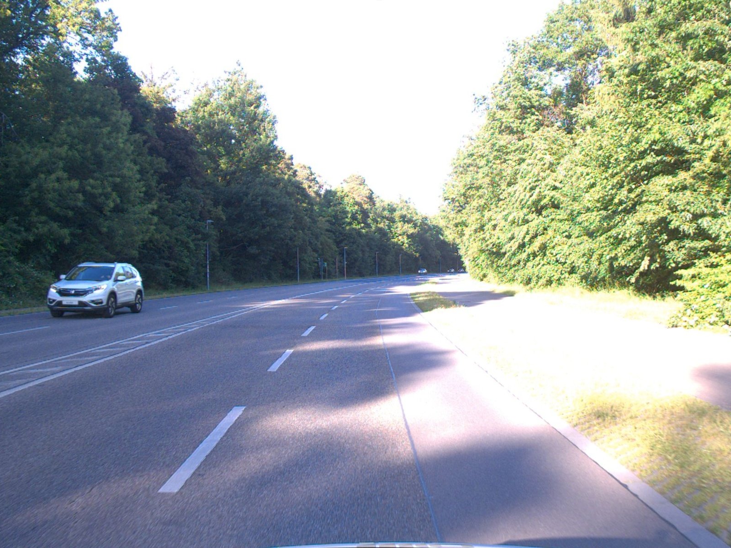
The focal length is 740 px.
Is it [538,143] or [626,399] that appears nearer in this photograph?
[626,399]

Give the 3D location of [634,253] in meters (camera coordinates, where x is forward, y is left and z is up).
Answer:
(23.48, -8.62, 0.63)

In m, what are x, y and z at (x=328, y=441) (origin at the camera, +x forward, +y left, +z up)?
(6.74, 0.34, -1.46)

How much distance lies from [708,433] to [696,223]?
12383 mm

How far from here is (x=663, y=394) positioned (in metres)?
8.63

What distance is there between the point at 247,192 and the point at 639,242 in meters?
49.7

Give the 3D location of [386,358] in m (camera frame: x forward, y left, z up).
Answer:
(12.74, -0.36, -1.39)

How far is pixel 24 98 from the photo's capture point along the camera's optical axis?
38832mm

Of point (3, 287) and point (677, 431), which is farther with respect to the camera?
point (3, 287)

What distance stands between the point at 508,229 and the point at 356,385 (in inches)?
1353

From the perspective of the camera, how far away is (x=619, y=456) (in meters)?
6.18

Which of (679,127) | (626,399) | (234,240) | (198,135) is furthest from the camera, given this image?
(234,240)

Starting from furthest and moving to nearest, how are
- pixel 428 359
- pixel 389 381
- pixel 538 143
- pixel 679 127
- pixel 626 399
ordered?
pixel 538 143
pixel 679 127
pixel 428 359
pixel 389 381
pixel 626 399

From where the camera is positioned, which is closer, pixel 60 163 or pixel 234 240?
pixel 60 163

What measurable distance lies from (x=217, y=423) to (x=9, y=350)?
817 centimetres

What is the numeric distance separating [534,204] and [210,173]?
39.5 m

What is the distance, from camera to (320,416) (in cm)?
774

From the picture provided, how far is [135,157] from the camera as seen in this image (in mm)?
46871

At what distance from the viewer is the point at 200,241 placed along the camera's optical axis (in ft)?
184

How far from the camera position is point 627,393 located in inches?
346

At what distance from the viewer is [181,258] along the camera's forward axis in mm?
52903

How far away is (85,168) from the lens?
4029cm

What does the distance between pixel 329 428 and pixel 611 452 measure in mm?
2616
